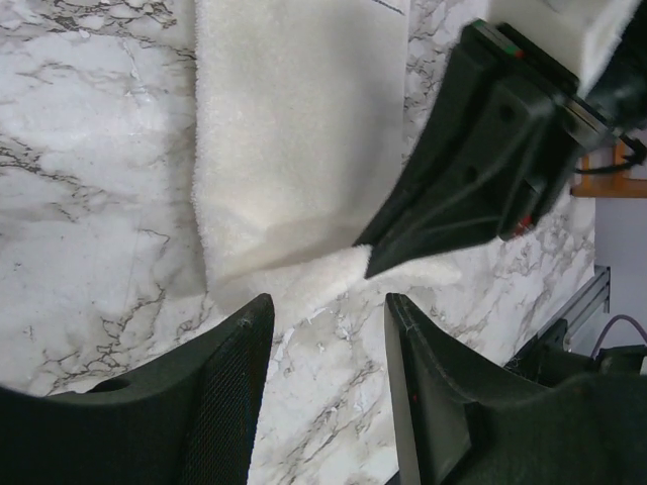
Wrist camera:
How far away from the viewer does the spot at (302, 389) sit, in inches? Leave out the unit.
11.4
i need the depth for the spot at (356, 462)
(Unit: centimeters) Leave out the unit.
33.5
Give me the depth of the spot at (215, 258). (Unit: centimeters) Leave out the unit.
22.5
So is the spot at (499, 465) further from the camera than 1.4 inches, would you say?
Yep.
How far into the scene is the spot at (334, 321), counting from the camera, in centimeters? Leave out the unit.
30.5
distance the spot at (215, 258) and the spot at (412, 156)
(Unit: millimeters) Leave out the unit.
112
